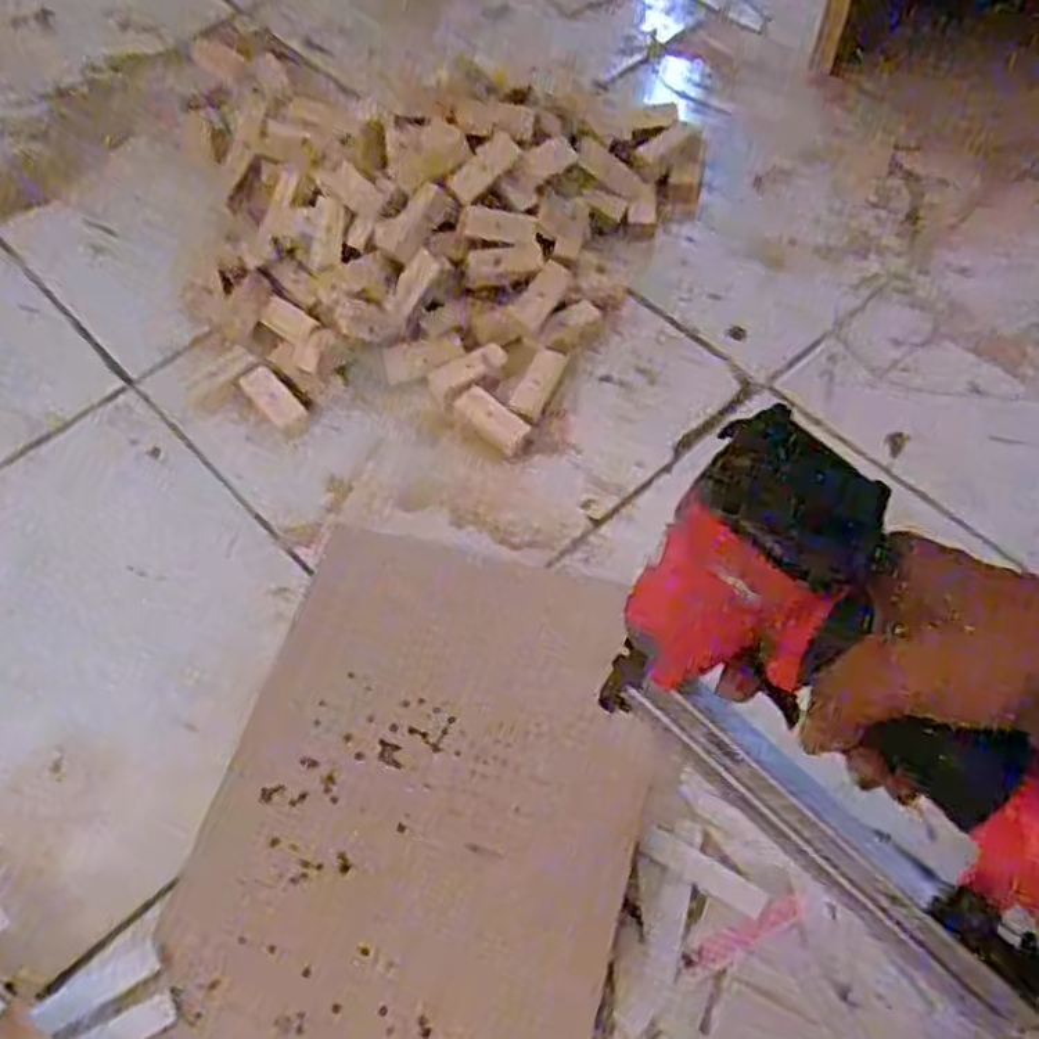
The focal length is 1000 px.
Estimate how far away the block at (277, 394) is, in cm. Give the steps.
Opposite edges: (247, 372), (297, 428)
Real size ~ 5.0 cm
Size in pixels = sqrt((297 - 247)**2 + (428 - 372)**2) = 75 px
Depth = focal length * real size / size in pixels = 1000 * 5.0 / 75 = 66.7 cm
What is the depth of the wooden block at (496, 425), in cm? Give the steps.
Opposite edges: (458, 395), (524, 447)
Real size ~ 5.4 cm
Size in pixels = sqrt((524 - 458)**2 + (447 - 395)**2) = 84 px
Depth = focal length * real size / size in pixels = 1000 * 5.4 / 84 = 64.3 cm
